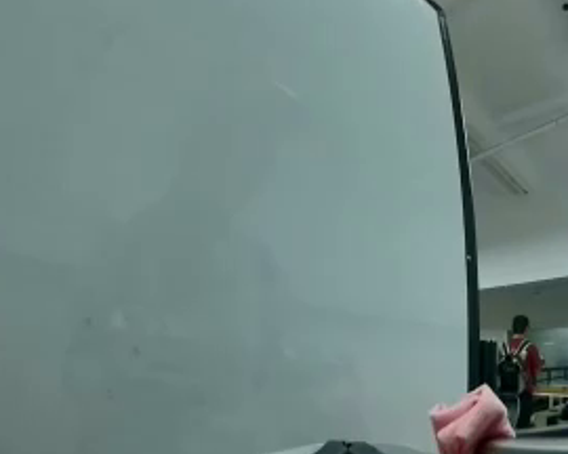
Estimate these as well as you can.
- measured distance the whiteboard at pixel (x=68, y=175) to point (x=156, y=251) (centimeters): 7.2
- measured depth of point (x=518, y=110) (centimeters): 249.1
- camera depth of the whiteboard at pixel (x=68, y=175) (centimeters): 18.4
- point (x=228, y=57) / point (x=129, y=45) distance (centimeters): 7.7
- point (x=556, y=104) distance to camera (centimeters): 226.0
